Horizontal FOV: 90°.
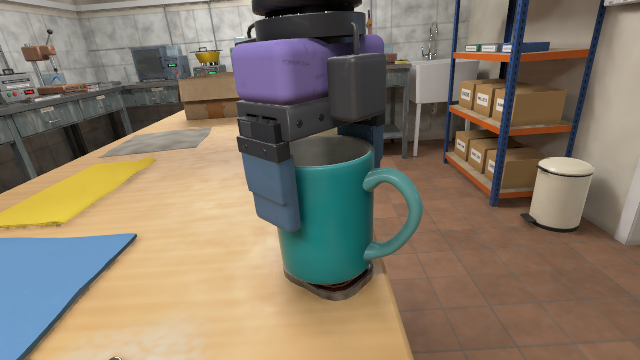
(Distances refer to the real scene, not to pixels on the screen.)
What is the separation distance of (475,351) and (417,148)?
248.2cm

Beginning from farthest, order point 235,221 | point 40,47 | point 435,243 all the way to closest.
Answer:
1. point 40,47
2. point 435,243
3. point 235,221

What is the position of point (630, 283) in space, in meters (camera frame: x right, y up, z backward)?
(1.372, -0.457, -1.418)

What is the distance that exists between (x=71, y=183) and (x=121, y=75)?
11.460 feet

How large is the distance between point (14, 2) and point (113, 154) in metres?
3.000

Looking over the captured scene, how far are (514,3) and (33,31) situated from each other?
3876mm

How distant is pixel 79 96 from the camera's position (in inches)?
90.26

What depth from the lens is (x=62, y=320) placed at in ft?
0.807

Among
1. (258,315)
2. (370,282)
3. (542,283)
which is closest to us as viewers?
(258,315)

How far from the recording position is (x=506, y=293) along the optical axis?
1416 millimetres

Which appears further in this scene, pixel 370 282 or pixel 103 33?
pixel 103 33

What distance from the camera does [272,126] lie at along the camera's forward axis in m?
0.179

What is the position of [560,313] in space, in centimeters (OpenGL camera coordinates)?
(97.1, -53.9, -129.5)

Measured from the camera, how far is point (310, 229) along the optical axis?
8.62 inches

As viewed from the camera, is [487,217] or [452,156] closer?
[487,217]

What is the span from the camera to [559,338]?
1.191 metres

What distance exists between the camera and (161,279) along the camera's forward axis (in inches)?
11.15

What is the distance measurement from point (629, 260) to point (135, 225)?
2110 mm

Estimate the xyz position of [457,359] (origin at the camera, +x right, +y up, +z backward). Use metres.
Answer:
(0.490, -0.639, -1.143)

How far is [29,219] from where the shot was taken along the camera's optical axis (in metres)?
0.411

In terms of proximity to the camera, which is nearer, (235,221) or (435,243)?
(235,221)

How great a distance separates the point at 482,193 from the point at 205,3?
3.046 meters

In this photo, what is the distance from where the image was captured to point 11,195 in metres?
0.503
